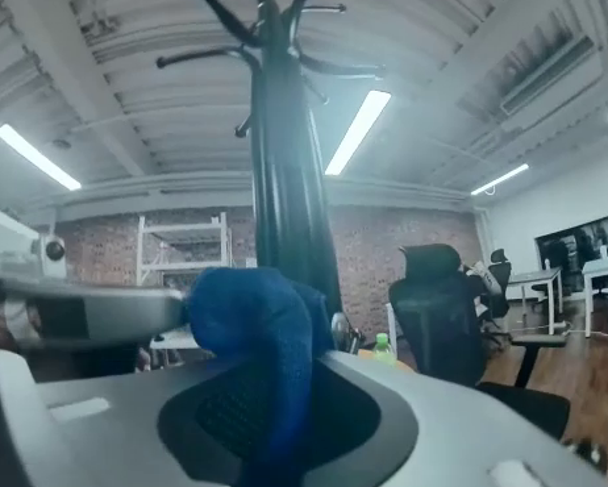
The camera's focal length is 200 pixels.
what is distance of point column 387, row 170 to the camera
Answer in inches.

128.1 in

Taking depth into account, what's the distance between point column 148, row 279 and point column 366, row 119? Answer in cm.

313.2 cm

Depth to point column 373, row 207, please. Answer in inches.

133.9 in

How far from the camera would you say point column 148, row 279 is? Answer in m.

2.242 m

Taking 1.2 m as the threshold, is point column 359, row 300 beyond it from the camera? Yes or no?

Yes

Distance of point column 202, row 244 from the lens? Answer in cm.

256.6 cm

